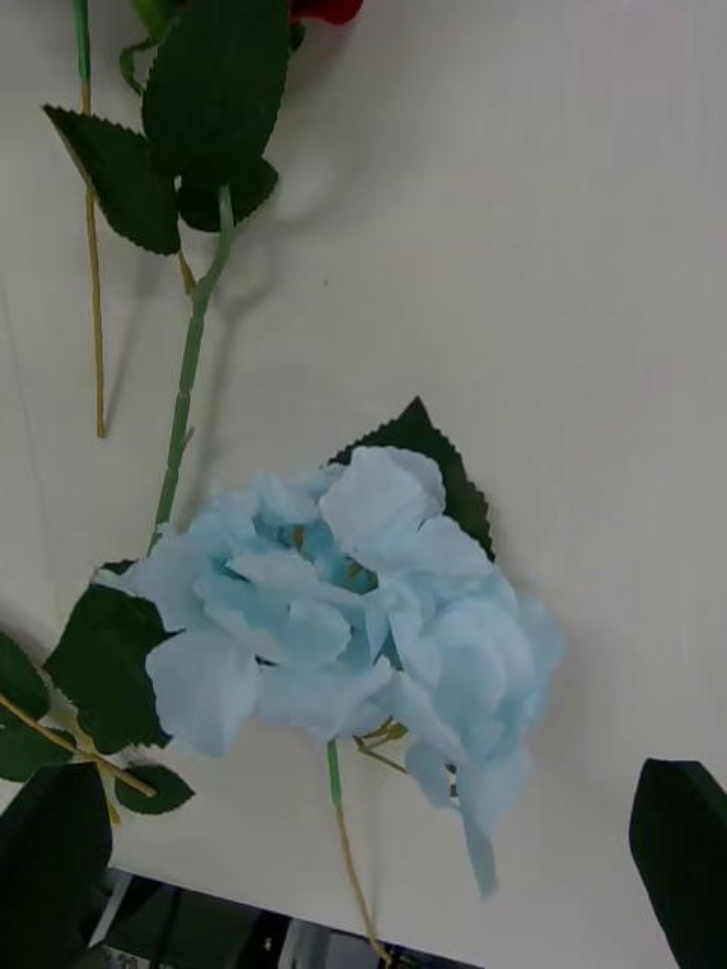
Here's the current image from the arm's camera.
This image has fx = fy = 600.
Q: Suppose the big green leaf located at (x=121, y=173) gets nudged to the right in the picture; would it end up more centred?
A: yes
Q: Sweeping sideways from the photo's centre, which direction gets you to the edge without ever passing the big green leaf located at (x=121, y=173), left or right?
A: right
